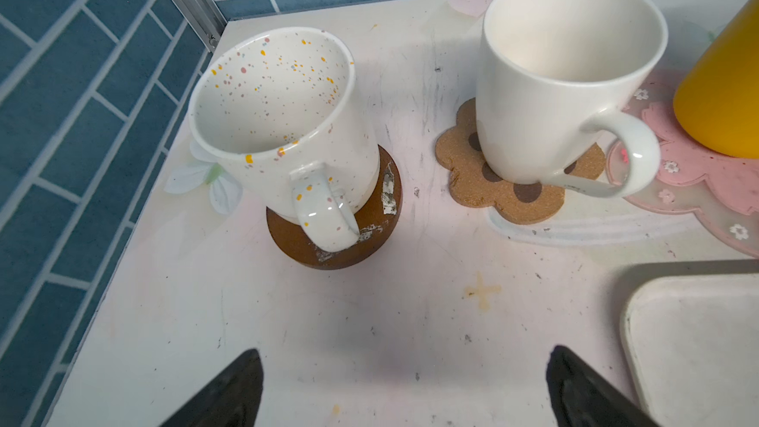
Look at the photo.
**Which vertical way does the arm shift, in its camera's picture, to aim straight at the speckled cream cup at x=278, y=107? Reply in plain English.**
Nudge it up.

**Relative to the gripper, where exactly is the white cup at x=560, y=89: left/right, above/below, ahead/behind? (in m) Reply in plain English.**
You'd move 0.068 m to the right, 0.065 m up and 0.069 m forward.

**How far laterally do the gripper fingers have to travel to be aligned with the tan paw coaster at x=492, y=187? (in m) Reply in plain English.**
It comes to 0.066 m to the right.

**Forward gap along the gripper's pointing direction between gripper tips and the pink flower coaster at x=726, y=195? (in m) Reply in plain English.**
0.115 m forward.

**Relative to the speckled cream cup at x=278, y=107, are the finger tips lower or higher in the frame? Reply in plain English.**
In the frame, the finger tips appear lower than the speckled cream cup at x=278, y=107.

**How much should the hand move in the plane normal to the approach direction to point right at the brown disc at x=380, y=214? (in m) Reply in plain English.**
The sideways and vertical offset from the gripper's axis to the brown disc at x=380, y=214 is 0.019 m to the left and 0.028 m down.

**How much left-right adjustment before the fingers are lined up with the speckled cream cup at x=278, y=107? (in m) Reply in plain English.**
It's 0.089 m to the left.

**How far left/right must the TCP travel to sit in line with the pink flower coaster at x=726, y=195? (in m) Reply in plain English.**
0.225 m to the right, more or less.

